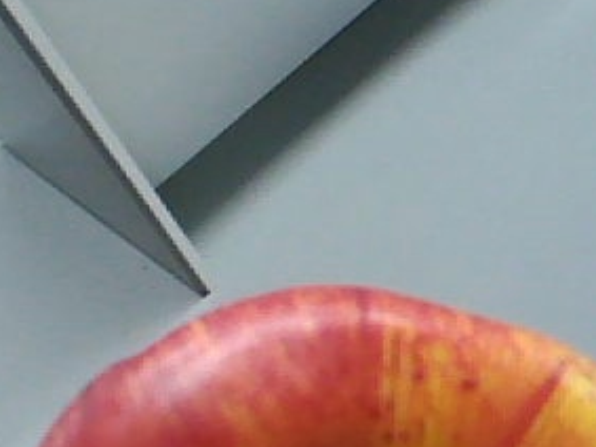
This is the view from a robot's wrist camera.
For this image, determine the depth of point (135,197). (in feet)
=> 5.3
Could you check which is nearer to the camera, point (121,230) or point (285,382)?
=> point (285,382)
What is the distance between point (135,197) and point (209,344), measured point to point? (in feet)
=> 5.1
What's the z-distance of point (540,186) from the camera? (in feet)
=> 5.4
Quick one: depth of point (470,214)? (in feet)
=> 5.4
